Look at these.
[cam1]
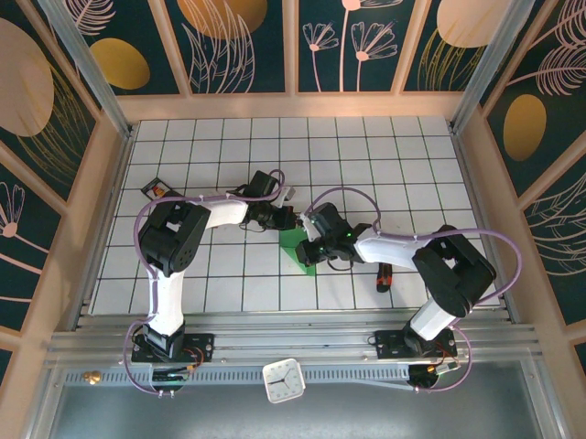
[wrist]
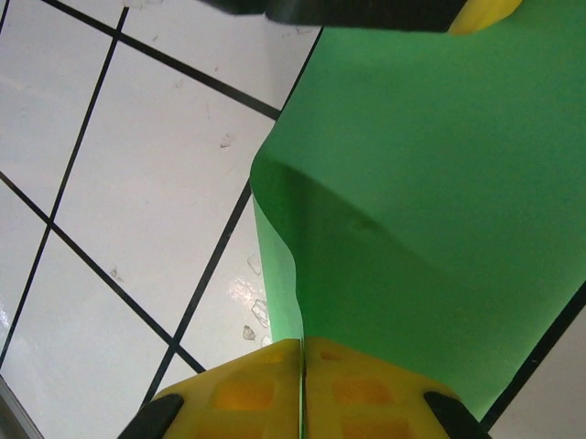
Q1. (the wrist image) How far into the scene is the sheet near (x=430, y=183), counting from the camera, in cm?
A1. approximately 10.5 centimetres

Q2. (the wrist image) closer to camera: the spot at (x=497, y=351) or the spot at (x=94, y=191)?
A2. the spot at (x=497, y=351)

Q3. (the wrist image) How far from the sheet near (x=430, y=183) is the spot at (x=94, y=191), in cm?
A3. approximately 15.0 centimetres

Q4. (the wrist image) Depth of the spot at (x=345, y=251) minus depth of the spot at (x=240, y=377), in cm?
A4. approximately 4.4 centimetres

